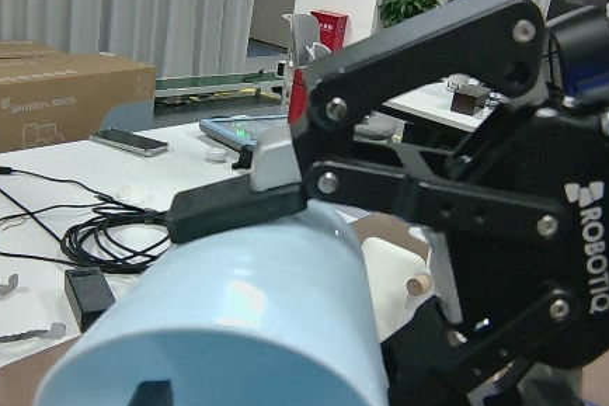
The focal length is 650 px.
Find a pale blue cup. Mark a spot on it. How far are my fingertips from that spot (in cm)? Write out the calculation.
Where the fingertips would meet: at (355, 399), depth ≈ 16.0 cm
Pale blue cup: at (253, 318), depth ≈ 13.1 cm
Forward = object depth - fingertip depth = 13.1 - 16.0 = -2.9 cm
Right of the fingertips ≈ -2.3 cm
Down from the fingertips ≈ -2.7 cm
Total distance = √(forward² + right² + down²) = √((-2.9)² + (-2.3)² + (-2.7)²) = 4.6 cm
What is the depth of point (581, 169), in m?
0.171
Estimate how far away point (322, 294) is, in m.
0.151
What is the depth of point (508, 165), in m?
0.170
